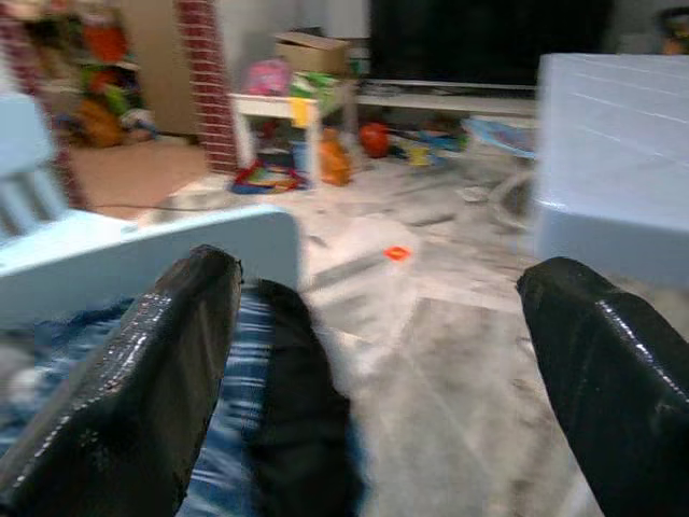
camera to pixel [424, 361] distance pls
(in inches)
About 43.7 inches.
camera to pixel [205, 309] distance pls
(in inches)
About 3.0 inches.
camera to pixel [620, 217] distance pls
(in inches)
About 10.4 inches.
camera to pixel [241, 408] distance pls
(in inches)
About 11.3 inches.
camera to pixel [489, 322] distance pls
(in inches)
About 47.8 inches.
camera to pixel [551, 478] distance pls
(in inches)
About 34.2 inches.
